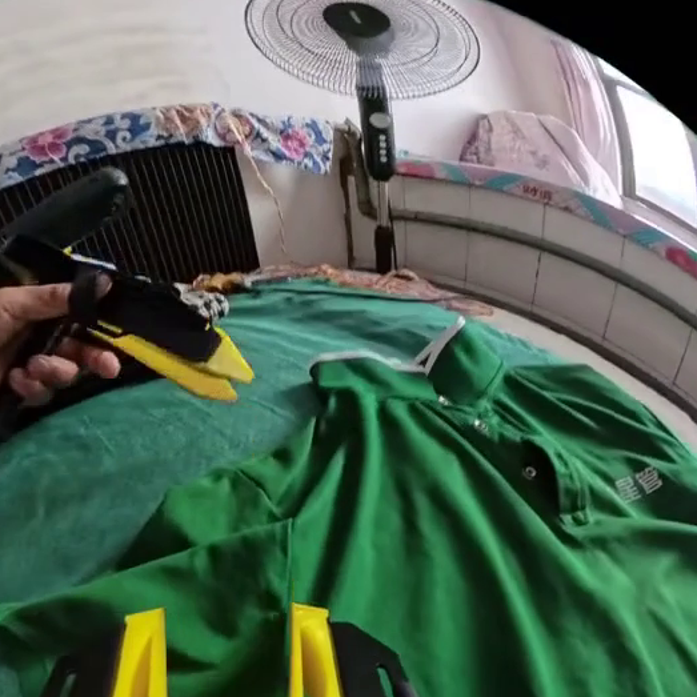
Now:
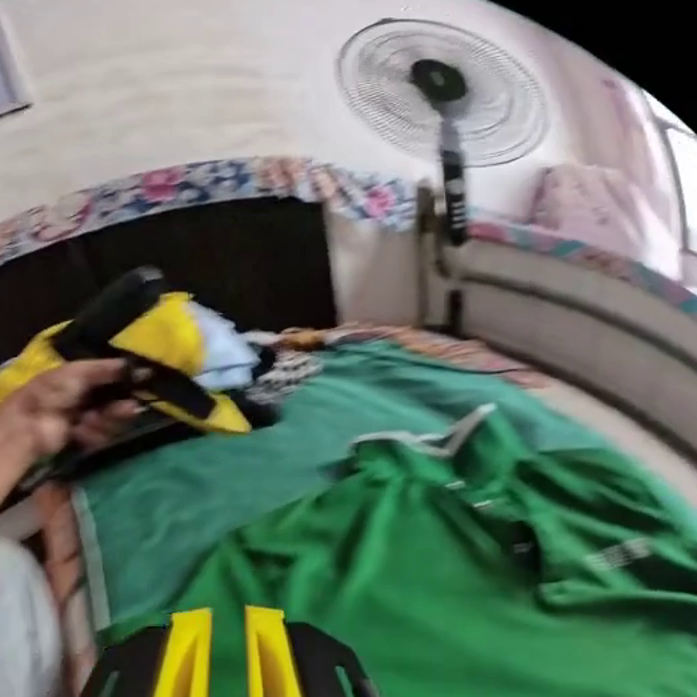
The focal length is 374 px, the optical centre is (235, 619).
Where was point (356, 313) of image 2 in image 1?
[273, 259]
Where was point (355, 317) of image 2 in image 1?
[272, 262]
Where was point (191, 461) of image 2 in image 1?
[79, 426]
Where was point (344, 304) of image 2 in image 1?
[260, 251]
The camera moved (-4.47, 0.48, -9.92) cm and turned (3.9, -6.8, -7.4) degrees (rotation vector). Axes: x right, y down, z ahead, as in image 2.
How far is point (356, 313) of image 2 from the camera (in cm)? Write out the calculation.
In image 1: (273, 259)
Lens distortion: too large to triangulate
Estimated depth ≈ 108.1 cm
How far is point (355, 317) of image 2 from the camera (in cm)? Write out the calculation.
In image 1: (272, 262)
Lens distortion: too large to triangulate
Estimated depth ≈ 109.1 cm
